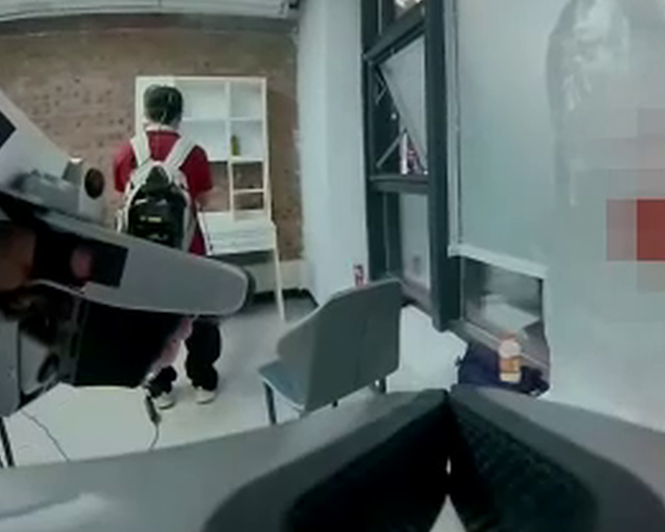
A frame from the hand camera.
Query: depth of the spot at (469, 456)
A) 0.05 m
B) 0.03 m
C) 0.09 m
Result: C)
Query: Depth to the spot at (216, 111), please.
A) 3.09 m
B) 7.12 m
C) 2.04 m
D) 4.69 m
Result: A)
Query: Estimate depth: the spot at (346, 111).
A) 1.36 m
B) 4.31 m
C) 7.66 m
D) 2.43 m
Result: D)
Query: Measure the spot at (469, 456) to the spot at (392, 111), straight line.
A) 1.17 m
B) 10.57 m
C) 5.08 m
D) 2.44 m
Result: D)
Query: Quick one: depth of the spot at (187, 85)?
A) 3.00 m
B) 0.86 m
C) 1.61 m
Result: A)
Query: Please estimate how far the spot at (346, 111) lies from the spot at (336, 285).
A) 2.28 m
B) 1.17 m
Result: B)
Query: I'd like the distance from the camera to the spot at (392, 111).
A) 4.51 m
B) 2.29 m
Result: B)
